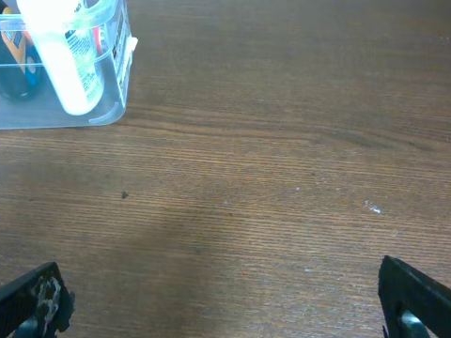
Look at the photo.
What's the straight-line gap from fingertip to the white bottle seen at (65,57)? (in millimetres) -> ~170 mm
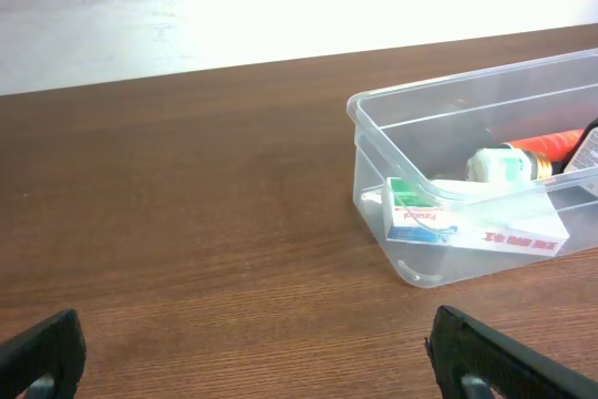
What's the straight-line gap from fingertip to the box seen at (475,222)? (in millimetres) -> ~197 mm
